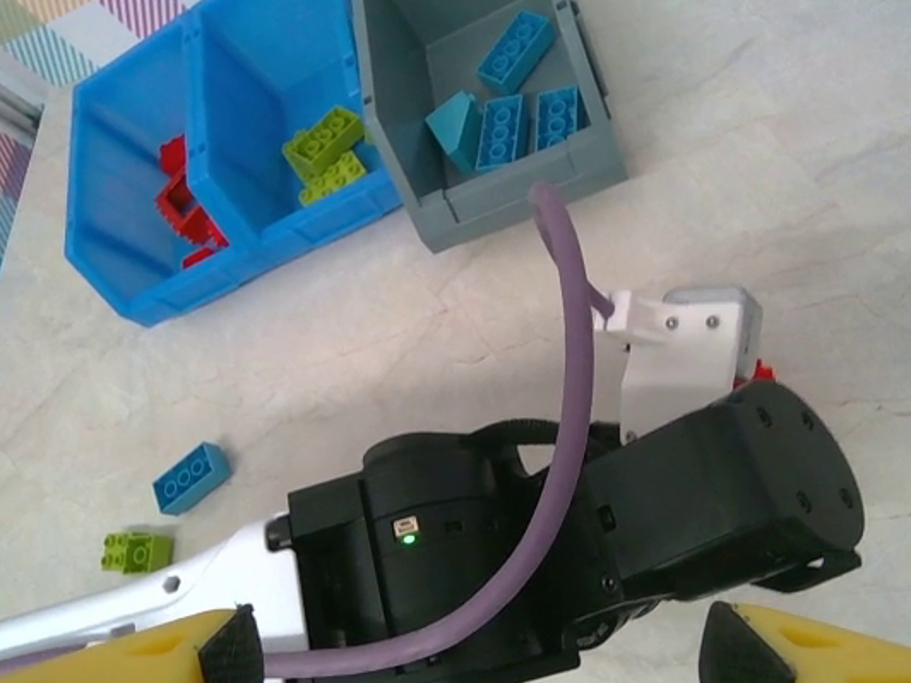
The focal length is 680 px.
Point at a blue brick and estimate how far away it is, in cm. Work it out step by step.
Position in the image: (454, 120)
Opposite edges: (445, 102), (476, 151)
Apparent size = sqrt((476 - 445)**2 + (151 - 102)**2) = 58 px
Real size ~ 4.7 cm
Depth = focal length * real size / apparent size = 680 * 4.7 / 58 = 55.1 cm
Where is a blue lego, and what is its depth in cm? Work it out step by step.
Position in the image: (528, 38)
Opposite edges: (490, 88), (544, 17)
Apparent size = sqrt((544 - 490)**2 + (88 - 17)**2) = 89 px
Real size ~ 7.3 cm
Depth = focal length * real size / apparent size = 680 * 7.3 / 89 = 55.8 cm
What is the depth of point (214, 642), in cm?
7.9
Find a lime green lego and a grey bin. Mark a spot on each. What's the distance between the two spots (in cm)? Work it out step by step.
Lime green lego: at (348, 170), depth ~ 58.2 cm
Grey bin: at (425, 26), depth ~ 59.9 cm
Difference in the image plane ~ 15.0 cm
Depth difference = 59.9 - 58.2 = 1.7 cm
Straight-line distance = sqrt(difference in the image plane**2 + depth difference**2) = sqrt(15.0**2 + 1.7**2) = 15.1 cm
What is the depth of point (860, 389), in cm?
38.8
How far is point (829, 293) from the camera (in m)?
0.411
